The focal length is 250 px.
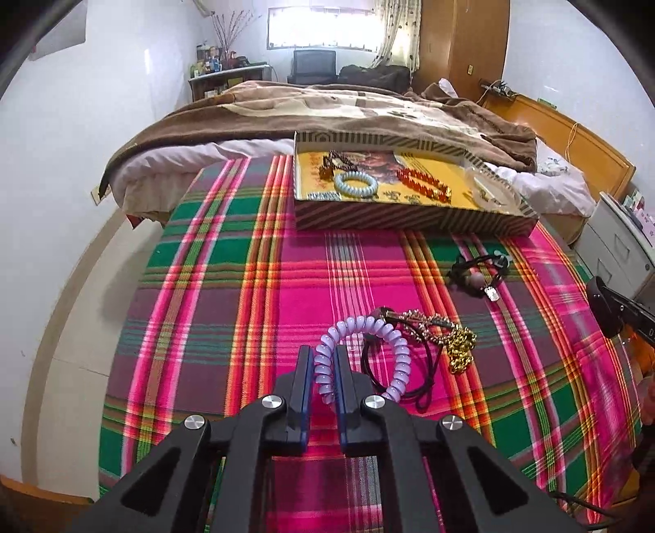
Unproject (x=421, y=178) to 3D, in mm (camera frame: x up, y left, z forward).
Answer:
(159, -142, 325)

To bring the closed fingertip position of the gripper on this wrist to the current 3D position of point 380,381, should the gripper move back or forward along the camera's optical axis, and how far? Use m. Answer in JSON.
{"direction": "forward", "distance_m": 0.019}

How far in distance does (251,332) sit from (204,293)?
0.058 meters

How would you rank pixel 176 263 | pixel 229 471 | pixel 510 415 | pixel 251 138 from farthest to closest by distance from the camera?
1. pixel 251 138
2. pixel 176 263
3. pixel 510 415
4. pixel 229 471

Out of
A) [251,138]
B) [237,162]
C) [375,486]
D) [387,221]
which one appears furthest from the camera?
[251,138]

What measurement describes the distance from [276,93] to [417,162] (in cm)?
92.2

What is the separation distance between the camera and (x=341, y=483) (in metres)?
0.108

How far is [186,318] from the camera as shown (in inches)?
6.80

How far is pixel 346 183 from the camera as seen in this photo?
299mm

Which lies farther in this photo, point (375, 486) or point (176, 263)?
point (176, 263)

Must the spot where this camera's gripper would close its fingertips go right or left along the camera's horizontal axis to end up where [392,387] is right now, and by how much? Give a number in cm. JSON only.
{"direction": "right", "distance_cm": 3.5}

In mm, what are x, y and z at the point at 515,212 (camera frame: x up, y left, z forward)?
(112, -289, 287)

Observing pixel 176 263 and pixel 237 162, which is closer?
pixel 176 263

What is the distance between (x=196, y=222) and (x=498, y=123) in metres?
1.646

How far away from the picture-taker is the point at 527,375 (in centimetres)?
14.6

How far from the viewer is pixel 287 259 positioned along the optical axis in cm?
21.6

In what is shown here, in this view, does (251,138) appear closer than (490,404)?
No

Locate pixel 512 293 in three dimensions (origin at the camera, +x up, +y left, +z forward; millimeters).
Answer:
(-6, -189, 201)

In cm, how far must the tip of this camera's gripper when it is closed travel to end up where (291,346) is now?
4.1

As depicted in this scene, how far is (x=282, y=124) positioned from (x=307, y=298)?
2.154ft

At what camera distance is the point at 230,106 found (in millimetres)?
631

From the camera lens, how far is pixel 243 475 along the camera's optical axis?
0.044 metres

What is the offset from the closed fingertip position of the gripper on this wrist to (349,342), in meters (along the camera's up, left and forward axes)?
(-0.003, -0.018, 0.037)

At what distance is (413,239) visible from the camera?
0.792 ft

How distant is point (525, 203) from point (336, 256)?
30.3cm

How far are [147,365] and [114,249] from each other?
1.270 metres

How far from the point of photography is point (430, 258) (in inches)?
8.87
